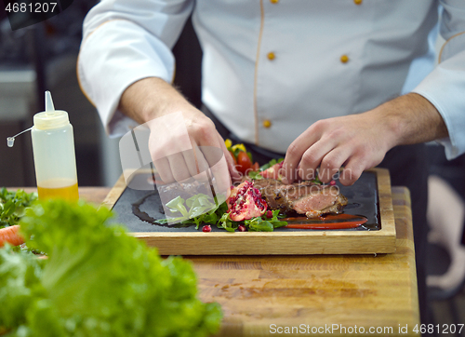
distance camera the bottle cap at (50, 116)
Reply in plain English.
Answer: The depth of the bottle cap at (50, 116) is 921 mm.
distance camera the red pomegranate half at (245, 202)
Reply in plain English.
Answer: The depth of the red pomegranate half at (245, 202) is 969 mm.
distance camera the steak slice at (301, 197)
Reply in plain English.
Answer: The depth of the steak slice at (301, 197) is 1008 mm.
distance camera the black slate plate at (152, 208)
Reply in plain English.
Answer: The depth of the black slate plate at (152, 208) is 1028 mm.
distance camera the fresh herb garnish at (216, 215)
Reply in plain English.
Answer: The depth of the fresh herb garnish at (216, 215) is 968 mm.
